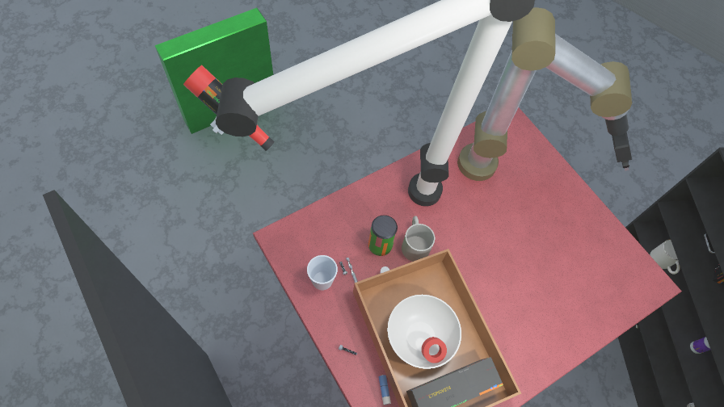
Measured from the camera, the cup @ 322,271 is 1.41 meters away.
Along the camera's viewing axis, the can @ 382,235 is 1.34 meters out.
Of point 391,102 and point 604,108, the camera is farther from point 391,102.
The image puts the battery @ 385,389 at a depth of 1.27 meters.
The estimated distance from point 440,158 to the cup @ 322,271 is 0.42 meters.
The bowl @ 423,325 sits 1.36 meters from the camera.
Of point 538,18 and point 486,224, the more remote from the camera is point 486,224.
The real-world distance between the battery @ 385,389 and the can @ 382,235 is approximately 0.37 meters.
